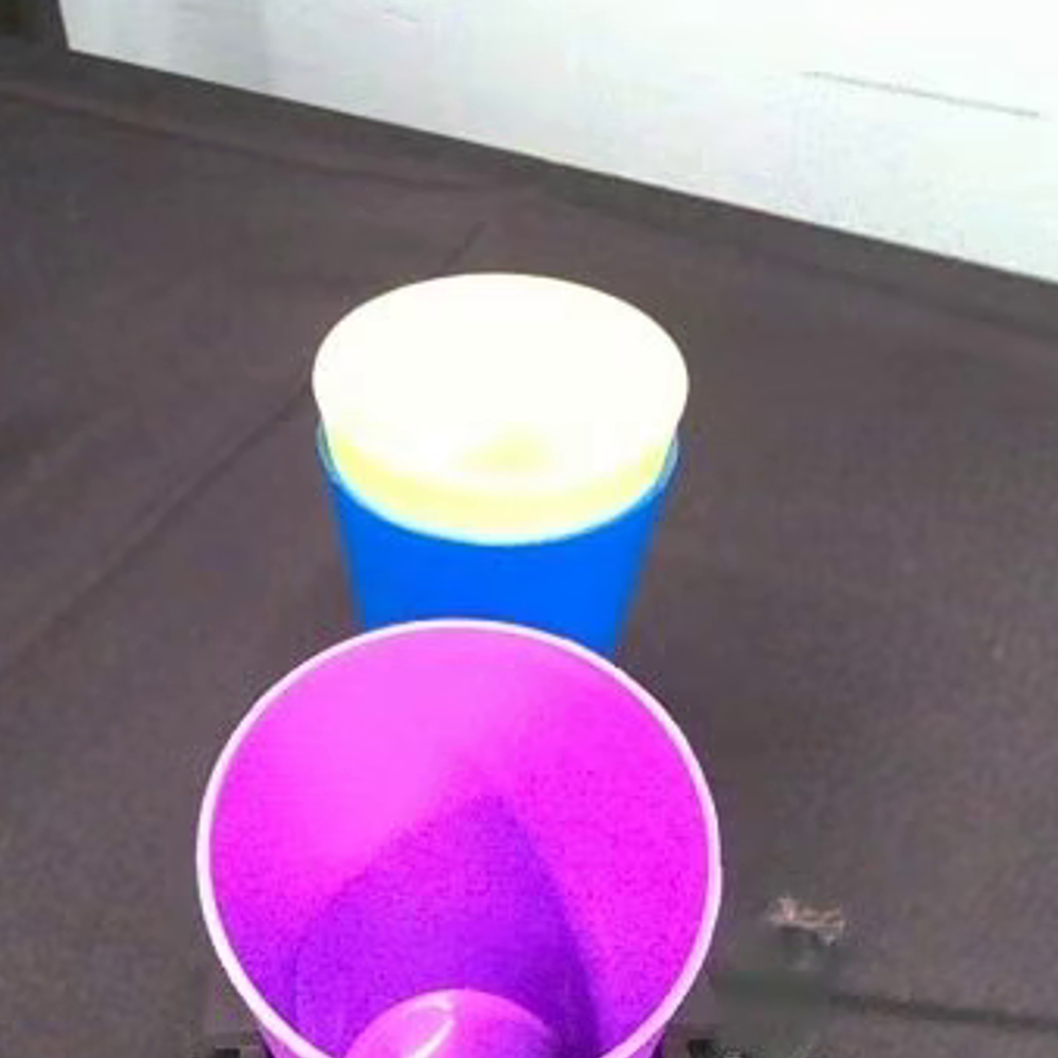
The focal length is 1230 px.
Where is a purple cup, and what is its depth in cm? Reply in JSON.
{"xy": [460, 828], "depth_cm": 17.9}
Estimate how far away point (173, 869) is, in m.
0.252
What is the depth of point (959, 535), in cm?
31.8
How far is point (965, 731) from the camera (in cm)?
27.1
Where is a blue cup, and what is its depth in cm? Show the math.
Location: (569, 585)
Endpoints: (340, 537), (645, 551)
Size in the image = √((645 - 340)² + (551 - 537)²) = 305 px
Actual size ≈ 5.4 cm
Depth = focal length · actual size / size in the image = 1230 · 5.4 / 305 = 21.8 cm
